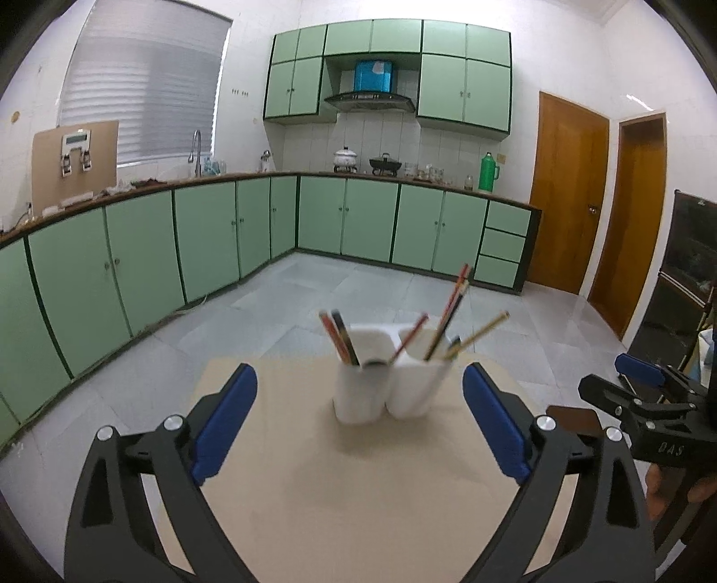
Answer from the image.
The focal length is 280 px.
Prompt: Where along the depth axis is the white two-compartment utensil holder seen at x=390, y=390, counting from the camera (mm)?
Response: 326 mm

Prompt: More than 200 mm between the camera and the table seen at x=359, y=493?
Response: yes

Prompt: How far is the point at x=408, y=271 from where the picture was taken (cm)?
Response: 238.1 cm

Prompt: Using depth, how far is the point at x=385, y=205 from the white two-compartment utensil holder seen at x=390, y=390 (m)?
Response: 2.075 m

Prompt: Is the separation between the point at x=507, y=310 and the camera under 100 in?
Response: yes

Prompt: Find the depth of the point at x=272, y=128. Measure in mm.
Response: 2475 mm

